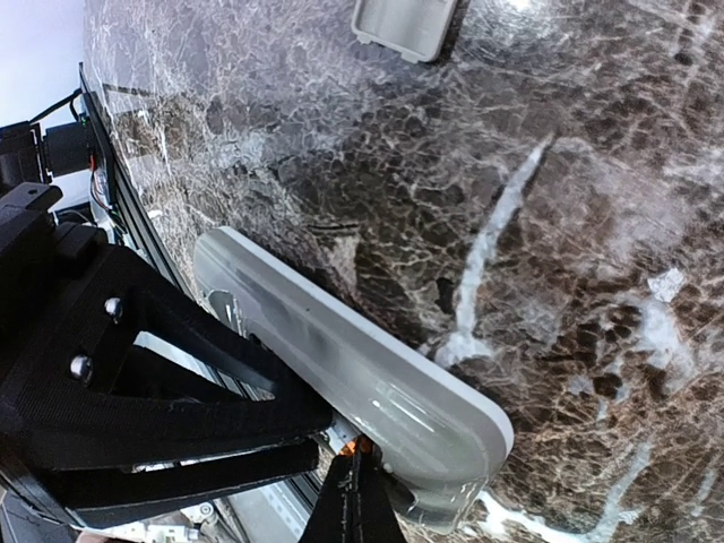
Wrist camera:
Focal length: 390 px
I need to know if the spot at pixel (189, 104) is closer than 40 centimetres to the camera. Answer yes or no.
Yes

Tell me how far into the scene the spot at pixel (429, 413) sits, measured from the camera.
7.9 centimetres

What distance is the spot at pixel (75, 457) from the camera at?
6.1 centimetres

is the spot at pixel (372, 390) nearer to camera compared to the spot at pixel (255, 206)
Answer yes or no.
Yes

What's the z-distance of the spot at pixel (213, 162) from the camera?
15.2 centimetres

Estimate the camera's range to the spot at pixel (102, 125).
35.5 centimetres

